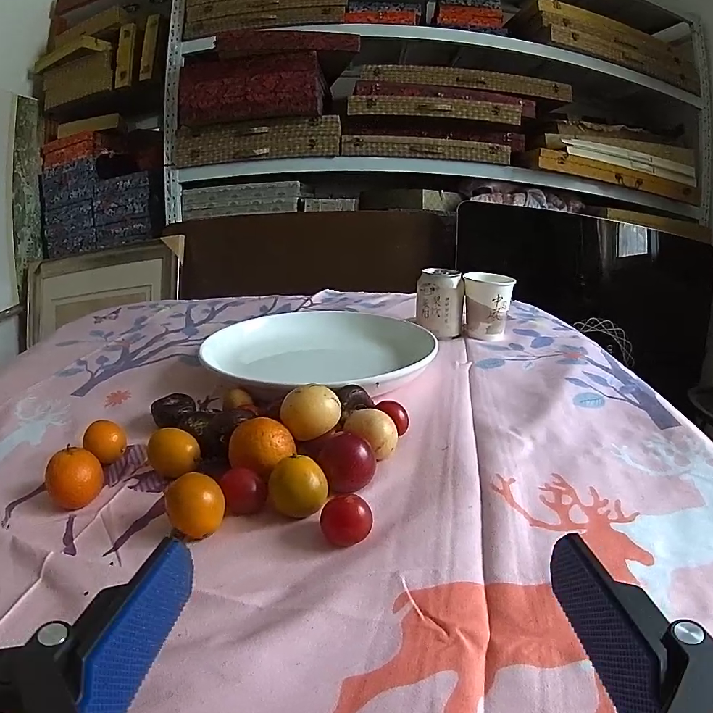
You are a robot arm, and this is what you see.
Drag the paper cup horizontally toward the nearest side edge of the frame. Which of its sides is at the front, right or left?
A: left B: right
B
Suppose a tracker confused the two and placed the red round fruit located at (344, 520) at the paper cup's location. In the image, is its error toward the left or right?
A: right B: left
A
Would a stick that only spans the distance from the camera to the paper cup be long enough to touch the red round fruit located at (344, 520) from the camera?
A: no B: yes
B
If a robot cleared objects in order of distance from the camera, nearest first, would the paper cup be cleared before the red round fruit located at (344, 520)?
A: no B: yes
A
